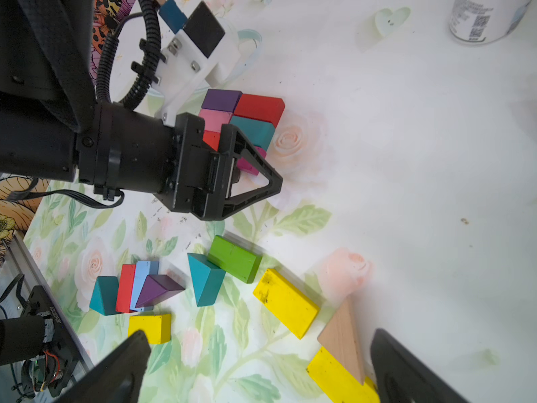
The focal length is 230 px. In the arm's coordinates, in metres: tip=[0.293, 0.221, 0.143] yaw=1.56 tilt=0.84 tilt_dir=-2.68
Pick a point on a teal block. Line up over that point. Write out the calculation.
Teal block: at (207, 274)
Where the gripper would land: (324, 305)
Gap right in the image ~ -0.113 m
Gap up in the image ~ 0.024 m
Image right, in the arm's axes = (cos(yaw), sin(yaw)) = (cos(1.56), sin(1.56)) = (0.011, 1.000)
Image up, in the arm's axes = (-sin(yaw), cos(yaw)) = (-1.000, 0.011)
Move = gap right * image right + gap up * image up = -0.113 * (0.011, 1.000) + 0.024 * (-1.000, 0.011) = (-0.025, -0.113) m
New position = tip + move = (0.293, 0.221) + (-0.025, -0.113) = (0.268, 0.108) m
Length of the move = sqrt((-0.025)**2 + (-0.113)**2) = 0.116 m
Already lined up (within 0.02 m)? 0.116 >= 0.02, so no
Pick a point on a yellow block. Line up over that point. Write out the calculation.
Yellow block: at (276, 293)
Where the gripper would land: (324, 305)
Gap right in the image ~ -0.042 m
Gap up in the image ~ 0.009 m
Image right, in the arm's axes = (cos(yaw), sin(yaw)) = (cos(1.56), sin(1.56)) = (0.011, 1.000)
Image up, in the arm's axes = (-sin(yaw), cos(yaw)) = (-1.000, 0.011)
Move = gap right * image right + gap up * image up = -0.042 * (0.011, 1.000) + 0.009 * (-1.000, 0.011) = (-0.009, -0.042) m
New position = tip + move = (0.293, 0.221) + (-0.009, -0.042) = (0.284, 0.179) m
Length of the move = sqrt((-0.009)**2 + (-0.042)**2) = 0.043 m
Already lined up (within 0.02 m)? 0.043 >= 0.02, so no
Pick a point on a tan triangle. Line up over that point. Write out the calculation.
Tan triangle: at (339, 334)
Where the gripper would land: (324, 305)
Gap right in the image ~ 0.016 m
Gap up in the image ~ -0.017 m
Image right, in the arm's axes = (cos(yaw), sin(yaw)) = (cos(1.56), sin(1.56)) = (0.011, 1.000)
Image up, in the arm's axes = (-sin(yaw), cos(yaw)) = (-1.000, 0.011)
Move = gap right * image right + gap up * image up = 0.016 * (0.011, 1.000) + (-0.017) * (-1.000, 0.011) = (0.017, 0.016) m
New position = tip + move = (0.293, 0.221) + (0.017, 0.016) = (0.310, 0.237) m
Length of the move = sqrt(0.017**2 + 0.016**2) = 0.023 m
Already lined up (within 0.02 m)? 0.023 >= 0.02, so no
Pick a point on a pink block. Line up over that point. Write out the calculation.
Pink block: at (223, 116)
Where the gripper would land: (324, 305)
Gap right in the image ~ -0.117 m
Gap up in the image ~ 0.215 m
Image right, in the arm's axes = (cos(yaw), sin(yaw)) = (cos(1.56), sin(1.56)) = (0.011, 1.000)
Image up, in the arm's axes = (-sin(yaw), cos(yaw)) = (-1.000, 0.011)
Move = gap right * image right + gap up * image up = -0.117 * (0.011, 1.000) + 0.215 * (-1.000, 0.011) = (-0.216, -0.115) m
New position = tip + move = (0.293, 0.221) + (-0.216, -0.115) = (0.077, 0.106) m
Length of the move = sqrt((-0.216)**2 + (-0.115)**2) = 0.245 m
Already lined up (within 0.02 m)? 0.245 >= 0.02, so no
